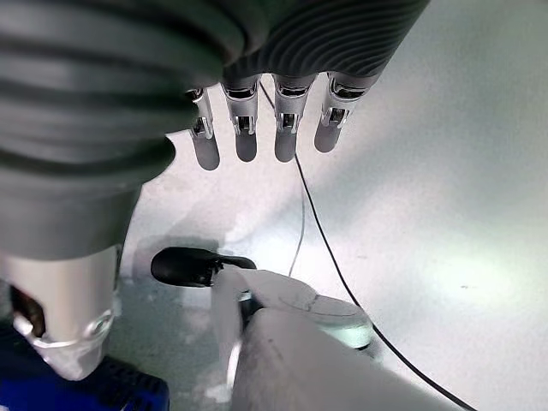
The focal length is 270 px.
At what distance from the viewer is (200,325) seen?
0.55m

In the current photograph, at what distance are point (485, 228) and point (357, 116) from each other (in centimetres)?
40.7

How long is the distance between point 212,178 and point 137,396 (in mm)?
389

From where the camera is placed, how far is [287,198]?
589 mm

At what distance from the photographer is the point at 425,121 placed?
648mm

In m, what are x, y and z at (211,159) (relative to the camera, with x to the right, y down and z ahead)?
(-0.034, -0.040, 0.185)

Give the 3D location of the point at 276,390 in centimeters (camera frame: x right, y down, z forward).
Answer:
(0.7, 7.8, 12.4)

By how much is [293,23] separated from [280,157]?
130 mm

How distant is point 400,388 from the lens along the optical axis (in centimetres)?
11.1

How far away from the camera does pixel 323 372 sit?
124 millimetres

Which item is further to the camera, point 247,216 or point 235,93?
point 247,216

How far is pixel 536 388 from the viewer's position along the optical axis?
2.136 feet

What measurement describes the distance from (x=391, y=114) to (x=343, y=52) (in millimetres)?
658

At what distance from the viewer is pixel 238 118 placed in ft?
0.48

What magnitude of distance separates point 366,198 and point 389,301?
23.9 centimetres

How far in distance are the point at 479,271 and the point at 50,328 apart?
817 mm

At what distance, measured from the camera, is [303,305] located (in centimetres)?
24.6

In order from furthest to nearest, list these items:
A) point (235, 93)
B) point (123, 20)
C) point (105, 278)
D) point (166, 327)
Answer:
point (166, 327) → point (235, 93) → point (105, 278) → point (123, 20)

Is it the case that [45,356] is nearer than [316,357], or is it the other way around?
[45,356]

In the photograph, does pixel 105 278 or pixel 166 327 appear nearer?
pixel 105 278

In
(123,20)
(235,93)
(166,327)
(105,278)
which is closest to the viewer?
(123,20)

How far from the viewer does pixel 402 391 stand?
0.11 metres

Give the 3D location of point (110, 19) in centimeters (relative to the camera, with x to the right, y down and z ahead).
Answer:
(-1.8, -2.3, 3.2)
